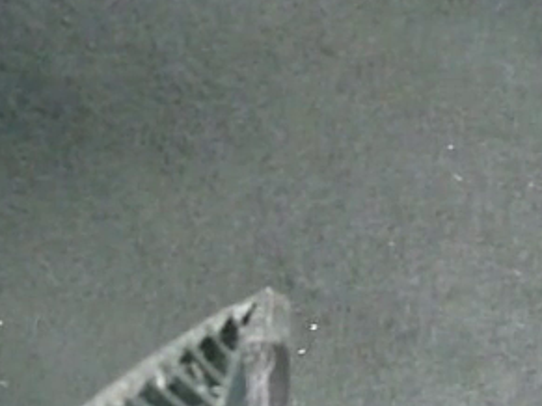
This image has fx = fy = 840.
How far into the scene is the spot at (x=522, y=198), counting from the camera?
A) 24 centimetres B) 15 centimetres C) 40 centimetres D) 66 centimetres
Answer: A
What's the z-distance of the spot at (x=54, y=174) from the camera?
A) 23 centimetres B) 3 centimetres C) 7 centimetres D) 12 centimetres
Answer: A
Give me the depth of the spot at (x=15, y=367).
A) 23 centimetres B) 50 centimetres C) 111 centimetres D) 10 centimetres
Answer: A
